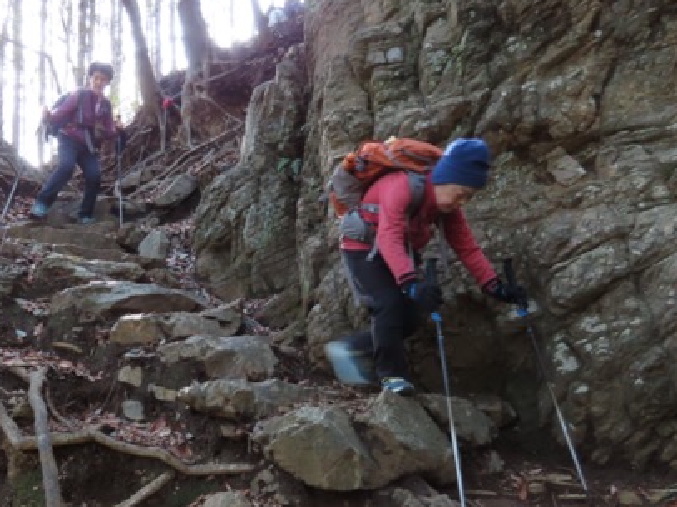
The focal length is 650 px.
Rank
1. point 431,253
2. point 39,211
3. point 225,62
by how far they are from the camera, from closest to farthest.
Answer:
point 431,253, point 39,211, point 225,62

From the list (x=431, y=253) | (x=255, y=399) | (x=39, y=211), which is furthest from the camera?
(x=39, y=211)

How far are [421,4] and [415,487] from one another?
16.5 feet

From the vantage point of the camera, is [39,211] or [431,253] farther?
[39,211]

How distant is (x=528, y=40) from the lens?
252 inches

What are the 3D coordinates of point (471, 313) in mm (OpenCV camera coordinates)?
(1102, 530, 5758)

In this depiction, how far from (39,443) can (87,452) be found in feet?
1.21

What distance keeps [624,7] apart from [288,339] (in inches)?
161

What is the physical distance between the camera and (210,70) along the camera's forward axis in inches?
513

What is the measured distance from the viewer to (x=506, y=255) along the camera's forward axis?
5.85 metres

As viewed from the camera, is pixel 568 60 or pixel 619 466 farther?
pixel 568 60

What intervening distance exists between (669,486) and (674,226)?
6.17ft

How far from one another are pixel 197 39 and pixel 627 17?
9029mm

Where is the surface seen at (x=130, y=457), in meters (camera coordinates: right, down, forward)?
(-1.53, 1.50, 4.49)

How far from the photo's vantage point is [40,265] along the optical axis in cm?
688

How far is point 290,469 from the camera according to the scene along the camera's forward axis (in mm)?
4175

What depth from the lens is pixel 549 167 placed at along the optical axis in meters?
6.05

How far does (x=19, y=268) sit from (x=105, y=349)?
1.90 metres

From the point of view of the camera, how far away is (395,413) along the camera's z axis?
466cm

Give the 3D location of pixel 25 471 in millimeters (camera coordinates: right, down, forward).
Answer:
(-2265, 1580, 4327)

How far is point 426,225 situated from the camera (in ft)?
18.2

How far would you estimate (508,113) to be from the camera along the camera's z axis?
6.20 metres

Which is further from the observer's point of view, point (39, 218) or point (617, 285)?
point (39, 218)
